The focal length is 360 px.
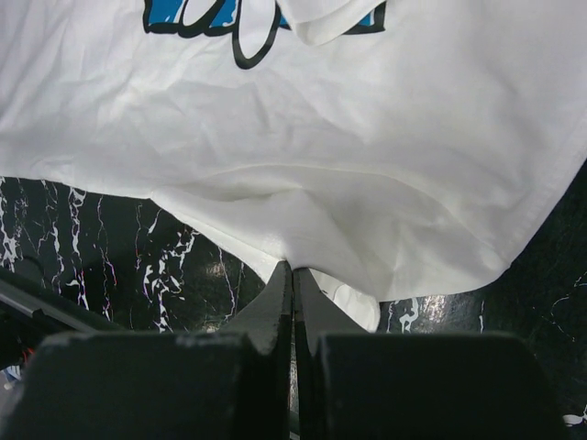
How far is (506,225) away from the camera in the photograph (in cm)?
20.5

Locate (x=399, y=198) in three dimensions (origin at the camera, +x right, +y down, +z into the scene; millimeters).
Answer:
(63, -16, 222)

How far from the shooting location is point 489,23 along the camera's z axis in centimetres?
19.2

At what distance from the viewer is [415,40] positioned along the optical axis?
208 millimetres

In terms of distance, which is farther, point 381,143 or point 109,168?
point 109,168

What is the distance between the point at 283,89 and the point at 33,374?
0.240 meters

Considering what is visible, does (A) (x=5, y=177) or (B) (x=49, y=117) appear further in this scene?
(A) (x=5, y=177)

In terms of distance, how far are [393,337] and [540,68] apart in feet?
0.705

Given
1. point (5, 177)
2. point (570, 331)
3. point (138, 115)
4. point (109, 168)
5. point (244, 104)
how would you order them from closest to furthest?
point (570, 331) → point (244, 104) → point (138, 115) → point (109, 168) → point (5, 177)

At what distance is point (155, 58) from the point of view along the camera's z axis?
0.940 ft

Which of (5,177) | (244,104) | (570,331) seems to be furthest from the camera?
(5,177)

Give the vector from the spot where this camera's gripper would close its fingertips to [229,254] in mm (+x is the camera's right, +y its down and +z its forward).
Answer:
(-55, 6, 152)

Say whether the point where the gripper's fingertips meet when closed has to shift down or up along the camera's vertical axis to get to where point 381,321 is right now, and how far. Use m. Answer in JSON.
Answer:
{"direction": "down", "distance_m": 0.050}

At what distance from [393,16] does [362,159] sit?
86mm

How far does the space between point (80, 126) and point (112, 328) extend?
21.4 centimetres

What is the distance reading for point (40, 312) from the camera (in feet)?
1.479

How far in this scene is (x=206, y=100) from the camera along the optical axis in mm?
273

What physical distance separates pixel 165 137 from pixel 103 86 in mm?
85

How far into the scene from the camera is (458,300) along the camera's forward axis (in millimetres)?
232

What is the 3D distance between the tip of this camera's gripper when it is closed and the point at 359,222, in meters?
0.090

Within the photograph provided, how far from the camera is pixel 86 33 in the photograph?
1.024 ft

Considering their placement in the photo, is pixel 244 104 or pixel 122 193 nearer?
pixel 244 104

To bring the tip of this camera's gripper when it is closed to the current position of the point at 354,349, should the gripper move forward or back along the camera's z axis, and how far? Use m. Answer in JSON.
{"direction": "back", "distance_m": 0.116}

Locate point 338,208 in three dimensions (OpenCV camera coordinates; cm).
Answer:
(2.6, -1.0, 22.8)

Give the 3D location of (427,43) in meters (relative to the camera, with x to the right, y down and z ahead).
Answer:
(0.075, -0.104, 0.205)

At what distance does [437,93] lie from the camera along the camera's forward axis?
20.7cm

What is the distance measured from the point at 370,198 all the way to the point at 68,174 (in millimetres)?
307
